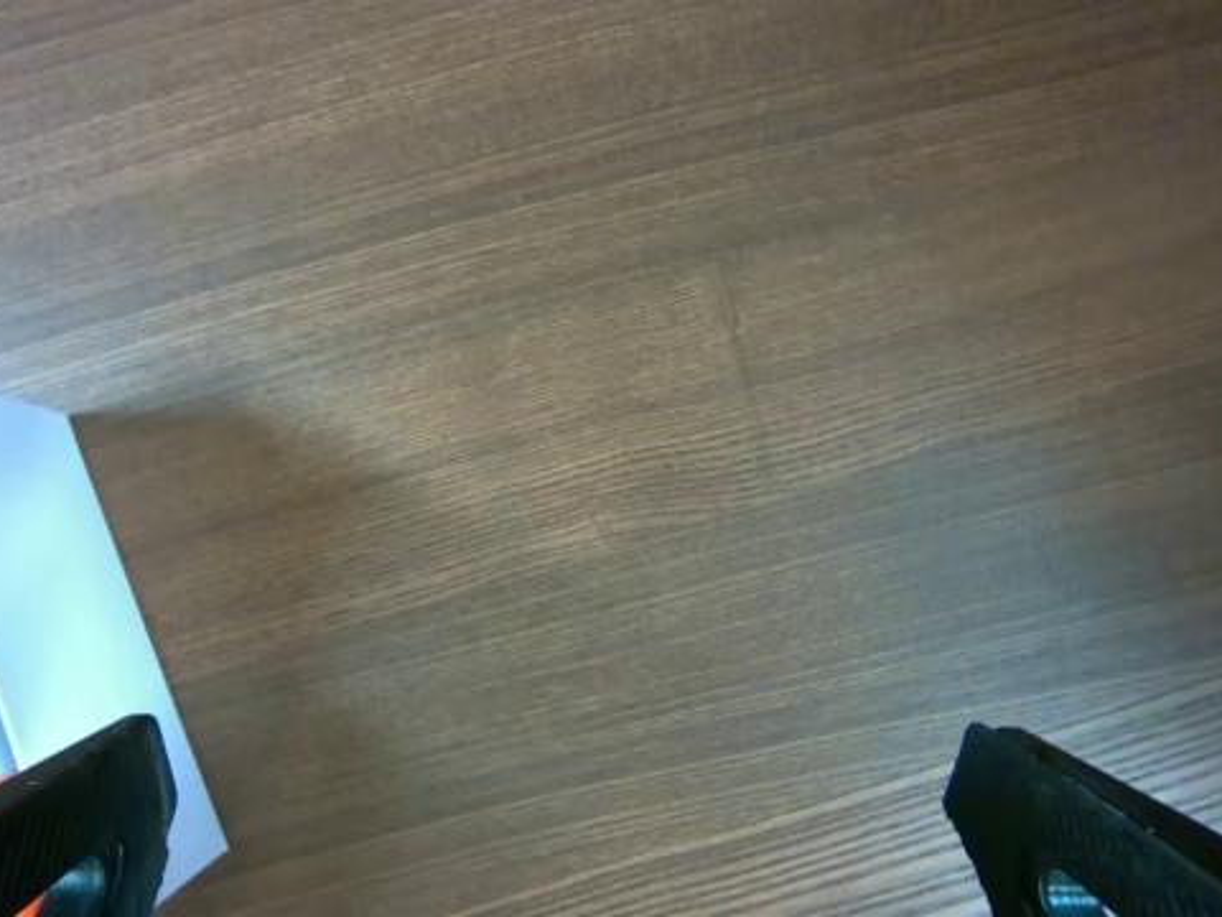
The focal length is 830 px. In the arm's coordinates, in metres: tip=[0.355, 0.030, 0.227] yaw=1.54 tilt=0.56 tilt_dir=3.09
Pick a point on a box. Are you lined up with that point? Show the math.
Box: at (87, 683)
Going straight down, the gripper lands at: (580, 624)
Error right in the image ≈ -0.167 m
Error up in the image ≈ -0.018 m
Image right, in the arm's axes = (cos(yaw), sin(yaw)) = (cos(1.54), sin(1.54)) = (0.031, 1.000)
Image up, in the arm's axes = (-sin(yaw), cos(yaw)) = (-1.000, 0.031)
Move = error right × image right + error up × image up = -0.167 × (0.031, 1.000) + (-0.018) × (-1.000, 0.031) = (0.013, -0.168) m
Target = tip + move = (0.355, 0.030) + (0.013, -0.168) = (0.368, -0.138) m
Distance to move = √(0.013² + (-0.168)²) = 0.169 m
Lined up (within 0.02 m)? 0.169 ≥ 0.02, so no
